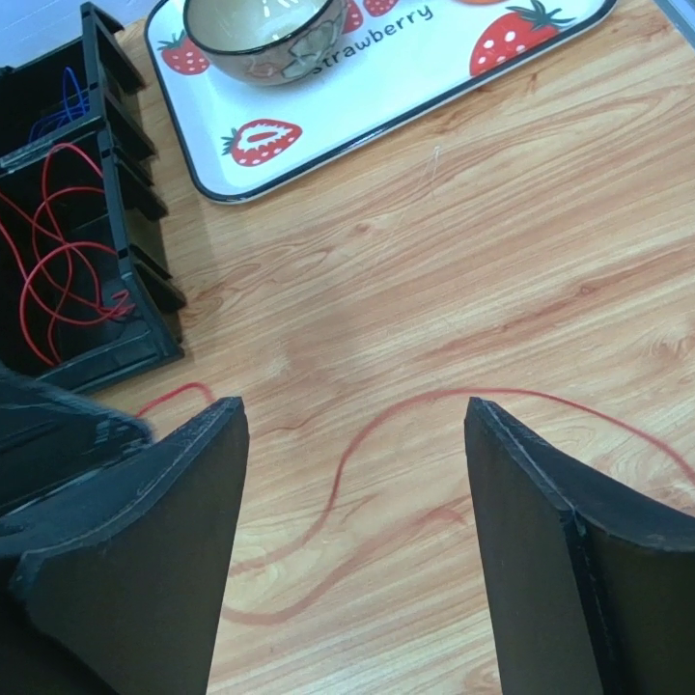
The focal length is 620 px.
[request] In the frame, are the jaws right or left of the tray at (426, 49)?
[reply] left
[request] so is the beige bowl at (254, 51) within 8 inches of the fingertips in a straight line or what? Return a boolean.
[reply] false
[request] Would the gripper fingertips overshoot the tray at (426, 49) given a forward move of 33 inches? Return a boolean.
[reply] true
